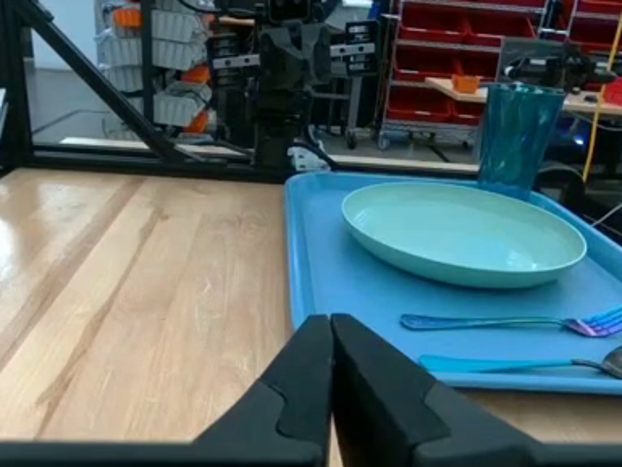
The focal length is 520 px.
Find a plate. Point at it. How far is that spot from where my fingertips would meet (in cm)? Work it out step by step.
Where the fingertips would meet: pixel (325, 333), depth ≈ 10.9 cm
Plate: pixel (461, 235), depth ≈ 59.1 cm
Ahead = object depth − fingertip depth = 59.1 − 10.9 = 48.2 cm
Right of the fingertips ≈ 20.0 cm
Down from the fingertips ≈ -2.9 cm
Total distance = √(ahead² + right² + down²) = √(48.2² + 20.0² + (-2.9)²) = 52.3 cm
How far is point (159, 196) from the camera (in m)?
0.644
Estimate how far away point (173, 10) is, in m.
2.563
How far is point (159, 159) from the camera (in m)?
0.727
